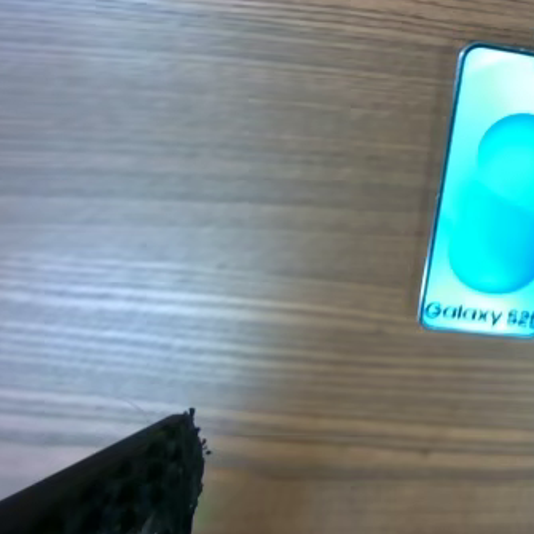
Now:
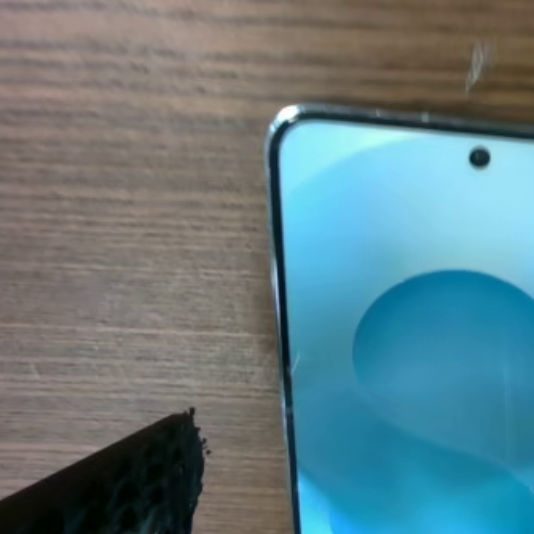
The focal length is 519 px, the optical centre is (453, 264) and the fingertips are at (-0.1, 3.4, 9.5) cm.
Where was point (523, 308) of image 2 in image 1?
out of view
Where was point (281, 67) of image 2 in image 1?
[464, 26]
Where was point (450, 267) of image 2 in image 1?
[523, 111]
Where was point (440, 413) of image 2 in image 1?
[508, 188]
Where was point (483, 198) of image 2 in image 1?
out of view
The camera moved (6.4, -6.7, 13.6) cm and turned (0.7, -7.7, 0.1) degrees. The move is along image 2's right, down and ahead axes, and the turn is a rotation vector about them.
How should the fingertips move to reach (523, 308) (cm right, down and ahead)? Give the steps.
Match in image 1: out of view, so can't triangulate
Estimated depth ≈ 10.3 cm
Right of the camera = (x − centre x) × depth / focal length = (523 − 453) × 10.3 / 519 = 1.4 cm
Down from the camera = (y − centre y) × depth / focal length = (308 − 264) × 10.3 / 519 = 0.9 cm
From the fingertips = (right, down, depth) − fingertips = (1.4, 0.9, 10.3) − (-0.1, 3.4, 9.5) = (1.5, -2.5, 0.8) cm
Would closing now pinch that exact spot? no
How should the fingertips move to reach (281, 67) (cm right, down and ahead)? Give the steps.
Match in image 1: (464, 26)
Lens distortion: small
With the camera's turn undone = (464, 26) rotated by (-0.7, 7.7, -0.1) degrees = (534, 31)
Shift in x = 534 − 281 = 253 px
Pixels from centre = 534 − 453 = 81 px
Depth = (focal length × move right − pixels from centre × move ahead) / shift = (519 × 6.4 − 81 × 13.6) / 253 = (3321.6 − 1101.6) / 253 = 2220 / 253 = 8.8 cm
Right of the camera = (x − centre x) × depth / focal length = (281 − 453) × 8.8 / 519 = -2.9 cm
Down from the camera = (y − centre y) × depth / focal length = (67 − 264) × 8.8 / 519 = -3.3 cm
From the fingertips = (right, down, depth) − fingertips = (-2.9, -3.3, 8.8) − (-0.1, 3.4, 9.5) = (-2.8, -6.7, -0.7) cm
Would closing now pinch that exact spot? no
